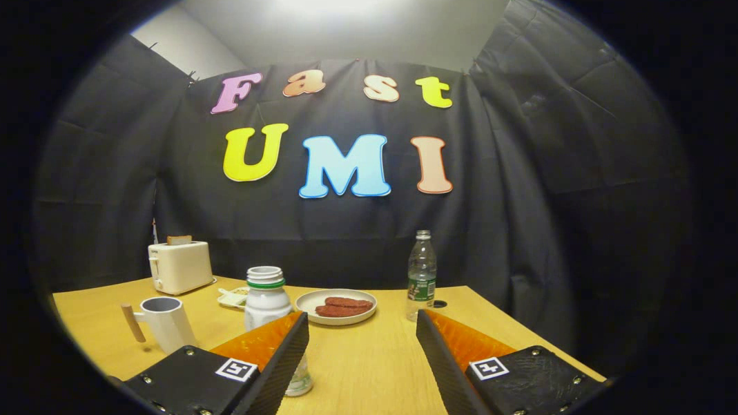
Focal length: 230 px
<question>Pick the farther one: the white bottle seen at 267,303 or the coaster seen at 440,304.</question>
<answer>The coaster</answer>
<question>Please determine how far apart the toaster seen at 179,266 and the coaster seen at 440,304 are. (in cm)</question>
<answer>Approximately 71.5 centimetres</answer>
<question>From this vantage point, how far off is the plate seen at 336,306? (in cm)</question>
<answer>Approximately 43.6 centimetres</answer>
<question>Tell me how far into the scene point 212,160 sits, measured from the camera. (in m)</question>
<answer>Approximately 0.758 metres</answer>
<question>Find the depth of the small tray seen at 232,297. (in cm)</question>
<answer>Approximately 43.1 centimetres</answer>
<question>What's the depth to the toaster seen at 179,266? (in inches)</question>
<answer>Approximately 17.3 inches</answer>
